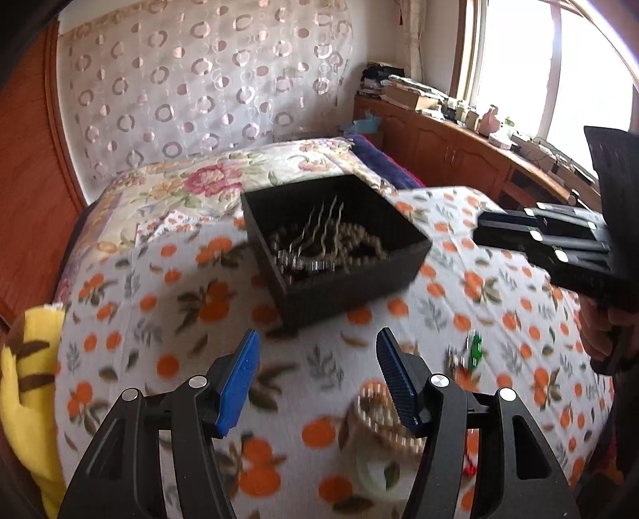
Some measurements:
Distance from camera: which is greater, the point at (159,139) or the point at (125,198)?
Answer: The point at (159,139)
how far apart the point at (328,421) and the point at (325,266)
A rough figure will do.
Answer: 124mm
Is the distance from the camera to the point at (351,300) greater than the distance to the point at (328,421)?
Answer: Yep
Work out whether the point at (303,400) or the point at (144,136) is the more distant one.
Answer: The point at (144,136)
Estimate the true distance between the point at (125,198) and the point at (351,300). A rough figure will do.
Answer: 1092mm
